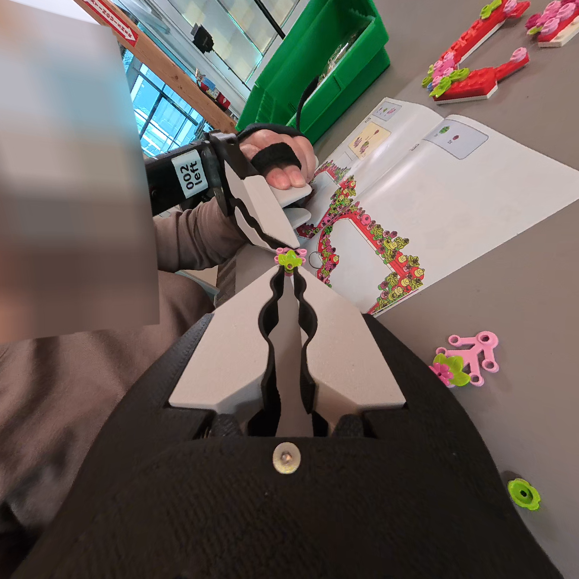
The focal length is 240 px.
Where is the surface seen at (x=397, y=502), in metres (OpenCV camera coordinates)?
(0.020, 0.039, 0.044)

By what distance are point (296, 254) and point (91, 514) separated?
0.437ft

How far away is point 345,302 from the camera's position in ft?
0.336

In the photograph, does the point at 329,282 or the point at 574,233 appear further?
the point at 329,282

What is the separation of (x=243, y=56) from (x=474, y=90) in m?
6.585

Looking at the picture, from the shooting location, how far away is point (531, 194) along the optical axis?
0.120 metres

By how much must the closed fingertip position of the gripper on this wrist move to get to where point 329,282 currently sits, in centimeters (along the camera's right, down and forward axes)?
(3.3, 0.8, 4.5)

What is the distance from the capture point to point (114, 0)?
3.033 meters

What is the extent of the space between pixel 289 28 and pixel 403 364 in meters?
7.172

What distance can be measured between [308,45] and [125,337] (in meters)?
0.623

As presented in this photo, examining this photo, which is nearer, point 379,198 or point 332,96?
point 379,198

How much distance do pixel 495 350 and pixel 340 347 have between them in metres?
0.075

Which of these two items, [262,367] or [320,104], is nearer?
[262,367]

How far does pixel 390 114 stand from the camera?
24.6 centimetres

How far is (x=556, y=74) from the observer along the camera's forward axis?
0.461 ft

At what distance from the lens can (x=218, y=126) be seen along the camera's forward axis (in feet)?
8.564

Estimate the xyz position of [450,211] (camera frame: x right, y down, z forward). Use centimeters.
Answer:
(9.8, -4.8, 14.8)

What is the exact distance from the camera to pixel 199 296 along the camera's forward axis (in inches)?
15.07

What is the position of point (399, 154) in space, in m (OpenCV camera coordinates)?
(0.094, -0.116, 0.208)

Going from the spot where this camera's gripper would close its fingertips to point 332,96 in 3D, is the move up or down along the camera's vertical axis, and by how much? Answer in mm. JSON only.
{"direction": "up", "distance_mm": 241}

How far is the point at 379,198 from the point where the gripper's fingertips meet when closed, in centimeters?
10.1

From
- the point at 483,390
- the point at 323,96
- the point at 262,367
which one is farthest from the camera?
the point at 323,96

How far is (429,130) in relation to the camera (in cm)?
19.4

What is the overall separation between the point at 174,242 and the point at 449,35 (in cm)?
44.3

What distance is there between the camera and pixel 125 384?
0.251m

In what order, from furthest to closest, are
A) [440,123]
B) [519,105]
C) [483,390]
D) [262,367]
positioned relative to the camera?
1. [440,123]
2. [519,105]
3. [483,390]
4. [262,367]

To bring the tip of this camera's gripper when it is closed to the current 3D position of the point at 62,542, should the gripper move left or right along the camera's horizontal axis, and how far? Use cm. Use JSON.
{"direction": "left", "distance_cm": 3.9}
